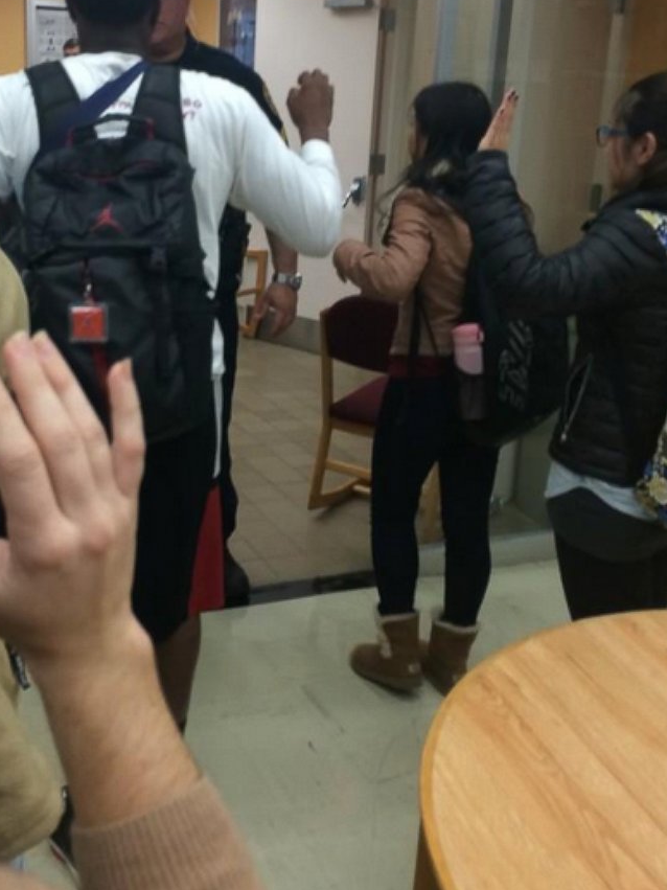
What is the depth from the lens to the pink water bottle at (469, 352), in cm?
201.4
